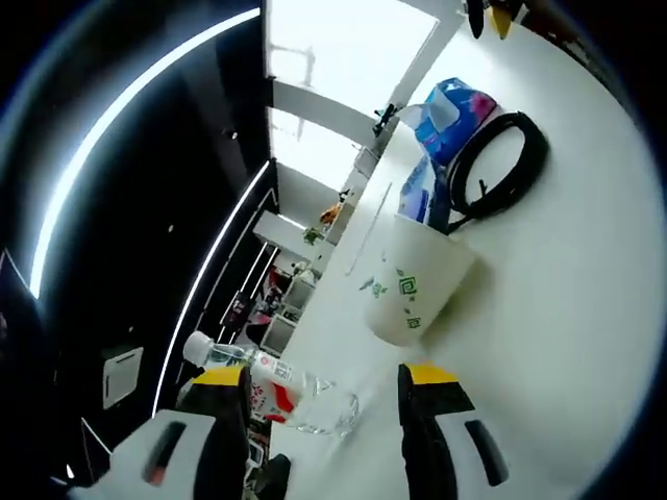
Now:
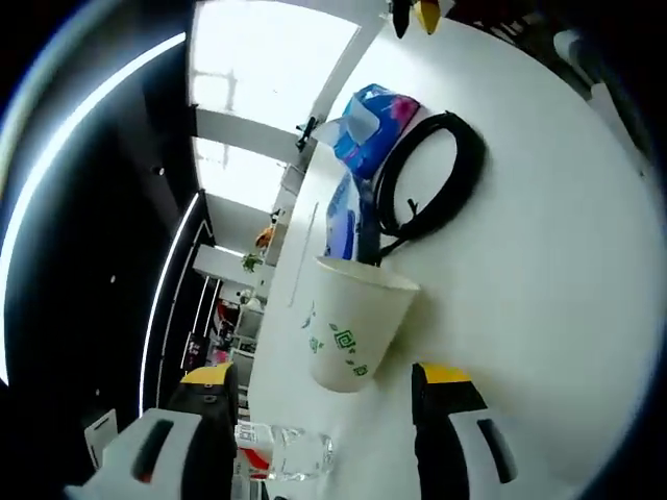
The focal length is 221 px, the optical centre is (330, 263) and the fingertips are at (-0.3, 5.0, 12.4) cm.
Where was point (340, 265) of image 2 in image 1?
[414, 221]
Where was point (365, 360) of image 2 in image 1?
[420, 313]
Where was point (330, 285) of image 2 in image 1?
[404, 233]
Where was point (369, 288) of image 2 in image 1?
[438, 238]
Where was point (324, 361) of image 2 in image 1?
[383, 306]
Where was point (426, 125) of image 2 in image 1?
[501, 121]
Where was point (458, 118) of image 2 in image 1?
[527, 118]
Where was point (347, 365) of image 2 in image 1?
[404, 313]
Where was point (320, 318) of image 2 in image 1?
[389, 263]
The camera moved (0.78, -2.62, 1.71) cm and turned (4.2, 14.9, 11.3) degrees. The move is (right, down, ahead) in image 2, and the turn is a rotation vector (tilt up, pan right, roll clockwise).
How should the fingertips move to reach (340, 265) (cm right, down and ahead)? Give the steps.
In image 1: (414, 221)
Lens distortion: too large to triangulate
Estimated depth ≈ 18.2 cm
Right of the camera = (x − centre x) × depth ÷ focal length = (340 − 330) × 18.2 ÷ 221 = 0.8 cm
Down from the camera = (y − centre y) × depth ÷ focal length = (265 − 263) × 18.2 ÷ 221 = 0.2 cm
Offset = (right, down, depth) − fingertips = (0.8, 0.2, 18.2) − (-0.3, 5.0, 12.4) = (1.1, -4.8, 5.8) cm
Would the fingertips close on that exact spot? no
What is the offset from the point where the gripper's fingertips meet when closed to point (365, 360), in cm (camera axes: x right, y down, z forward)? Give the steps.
In image 1: (420, 313)
Lens distortion: too large to triangulate
Estimated depth ≈ 13.3 cm
Right of the camera ≈ 2.3 cm
Down from the camera ≈ 6.3 cm
Offset = (right, down, depth) − fingertips = (2.3, 6.3, 13.3) − (-0.3, 5.0, 12.4) = (2.6, 1.3, 0.9) cm
Would the fingertips close on that exact spot? maybe
